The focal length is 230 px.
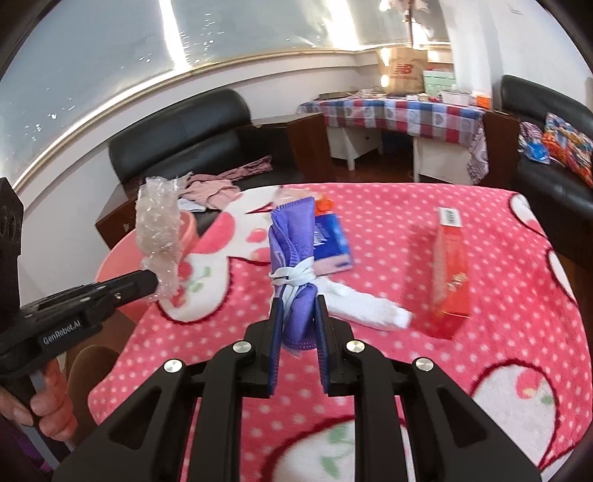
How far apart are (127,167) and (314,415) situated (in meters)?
1.201

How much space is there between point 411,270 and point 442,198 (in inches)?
5.47

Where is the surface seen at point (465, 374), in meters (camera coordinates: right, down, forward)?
(0.131, 0.101, 0.120)

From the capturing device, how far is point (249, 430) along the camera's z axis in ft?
0.417

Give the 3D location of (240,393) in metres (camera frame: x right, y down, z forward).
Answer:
(-0.019, 0.050, 0.063)

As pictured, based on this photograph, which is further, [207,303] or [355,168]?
[355,168]

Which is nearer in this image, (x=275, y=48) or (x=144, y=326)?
(x=144, y=326)

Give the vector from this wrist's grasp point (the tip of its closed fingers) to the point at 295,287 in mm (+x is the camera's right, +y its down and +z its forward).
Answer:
(-2, -13, -6)

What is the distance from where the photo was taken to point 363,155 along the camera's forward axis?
171.1 cm

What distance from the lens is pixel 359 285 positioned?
218 millimetres

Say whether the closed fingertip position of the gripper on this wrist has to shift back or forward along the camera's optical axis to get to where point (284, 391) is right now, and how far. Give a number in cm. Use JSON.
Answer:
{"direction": "forward", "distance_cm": 2.2}

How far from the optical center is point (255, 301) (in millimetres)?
231

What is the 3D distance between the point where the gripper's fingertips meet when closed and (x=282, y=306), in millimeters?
17

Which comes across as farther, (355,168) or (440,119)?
(355,168)

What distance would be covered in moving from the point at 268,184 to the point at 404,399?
0.808m

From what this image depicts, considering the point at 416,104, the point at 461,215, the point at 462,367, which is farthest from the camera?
the point at 416,104

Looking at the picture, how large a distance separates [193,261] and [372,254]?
231 millimetres

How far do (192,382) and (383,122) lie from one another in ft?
4.611

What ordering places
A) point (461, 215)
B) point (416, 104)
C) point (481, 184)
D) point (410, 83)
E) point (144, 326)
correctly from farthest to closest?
point (410, 83), point (416, 104), point (481, 184), point (461, 215), point (144, 326)

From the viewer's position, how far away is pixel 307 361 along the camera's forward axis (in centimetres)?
17.0

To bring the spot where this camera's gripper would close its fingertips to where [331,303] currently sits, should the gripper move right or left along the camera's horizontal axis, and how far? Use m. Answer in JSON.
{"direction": "right", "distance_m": 0.029}

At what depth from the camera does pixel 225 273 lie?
27.2 cm

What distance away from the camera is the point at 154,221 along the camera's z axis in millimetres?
154

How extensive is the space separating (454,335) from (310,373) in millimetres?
126

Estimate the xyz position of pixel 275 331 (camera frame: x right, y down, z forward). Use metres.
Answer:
(-0.009, 0.037, 0.092)

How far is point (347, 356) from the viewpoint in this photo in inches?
2.96

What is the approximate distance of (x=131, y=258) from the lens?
0.383m
